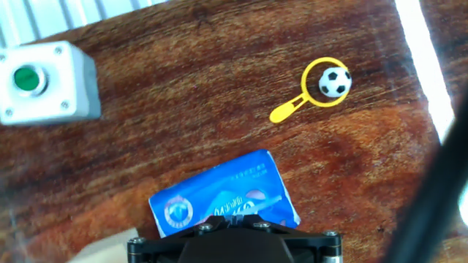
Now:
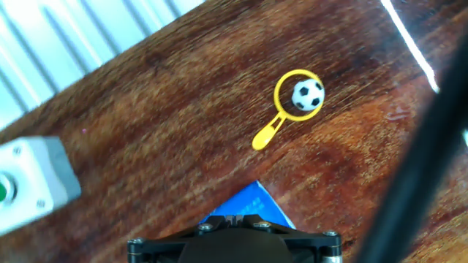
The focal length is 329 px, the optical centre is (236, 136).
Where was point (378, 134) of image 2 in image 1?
[391, 139]
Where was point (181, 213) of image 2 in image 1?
[186, 162]
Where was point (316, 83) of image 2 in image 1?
[346, 72]
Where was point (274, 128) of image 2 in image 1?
[294, 106]
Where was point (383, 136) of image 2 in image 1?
[395, 143]
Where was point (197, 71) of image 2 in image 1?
[237, 35]
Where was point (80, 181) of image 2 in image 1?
[102, 105]
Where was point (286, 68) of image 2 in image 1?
[320, 54]
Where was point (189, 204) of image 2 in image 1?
[196, 155]
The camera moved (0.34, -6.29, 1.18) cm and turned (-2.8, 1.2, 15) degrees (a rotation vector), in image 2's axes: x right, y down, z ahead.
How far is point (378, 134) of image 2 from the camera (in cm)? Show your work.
Same point in image 1: (391, 139)
Lens distortion: small
Corrected for the turn = (391, 139) rotated by (2.8, -1.2, -15) degrees = (377, 84)
Parallax in y = 84 - 134 = -50 px
Pixels from centre = 84 - 136 = -52 px
Depth = (focal length * move down - pixels from centre * move ahead) / parallax = (329 * (-6.29) - (-52) * 1.18) / (-50) = (-2069.41 - (-61.36)) / (-50) = -2008.05 / (-50) = 40.2 cm
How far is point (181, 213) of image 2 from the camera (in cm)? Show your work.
Same point in image 1: (186, 162)
Lens distortion: small
Corrected for the turn = (186, 162) rotated by (2.8, -1.2, -15) degrees = (186, 159)
Parallax in y = 159 - 213 = -54 px
Pixels from centre = 159 - 136 = 23 px
Depth = (focal length * move down - pixels from centre * move ahead) / parallax = (329 * (-6.29) - 23 * 1.18) / (-54) = (-2069.41 - 27.14) / (-54) = -2096.55 / (-54) = 38.8 cm
